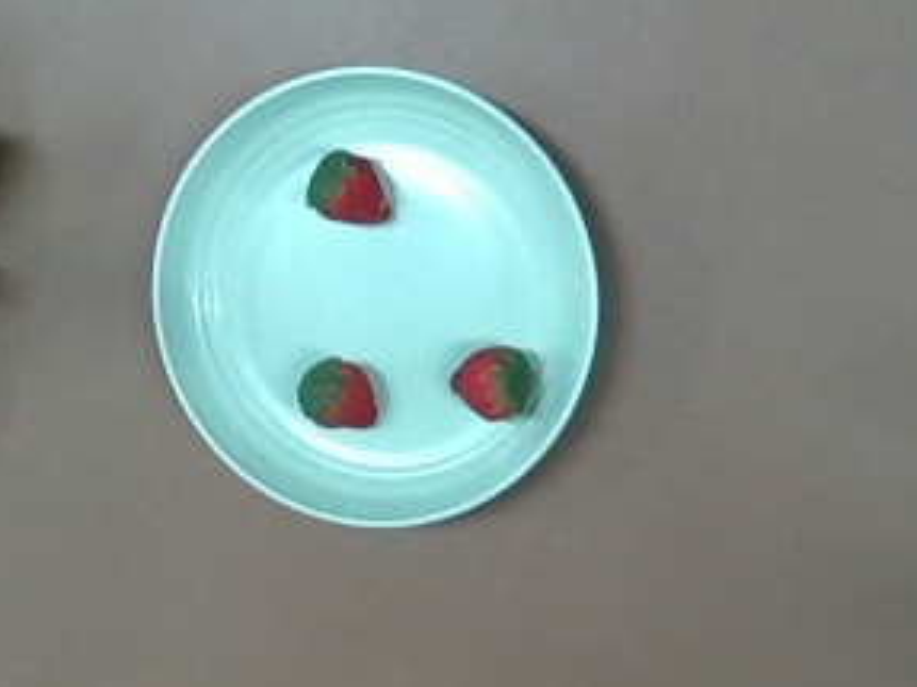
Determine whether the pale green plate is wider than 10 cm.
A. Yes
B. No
A. Yes
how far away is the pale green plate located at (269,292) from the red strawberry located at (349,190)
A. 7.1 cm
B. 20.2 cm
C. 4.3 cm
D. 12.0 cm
A. 7.1 cm
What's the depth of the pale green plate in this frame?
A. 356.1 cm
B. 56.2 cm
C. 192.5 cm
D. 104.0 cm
B. 56.2 cm
